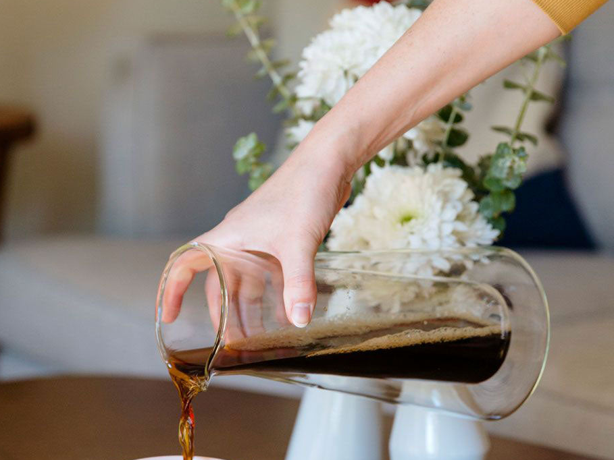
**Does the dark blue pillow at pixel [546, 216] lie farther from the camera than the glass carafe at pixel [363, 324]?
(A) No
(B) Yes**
B

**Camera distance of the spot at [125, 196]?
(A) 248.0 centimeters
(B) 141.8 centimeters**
A

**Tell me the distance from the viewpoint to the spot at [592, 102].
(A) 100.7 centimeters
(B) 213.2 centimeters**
B

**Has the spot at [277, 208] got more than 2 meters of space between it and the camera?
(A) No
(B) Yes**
A

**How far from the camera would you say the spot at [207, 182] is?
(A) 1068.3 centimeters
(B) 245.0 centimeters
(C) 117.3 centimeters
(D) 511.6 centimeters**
B

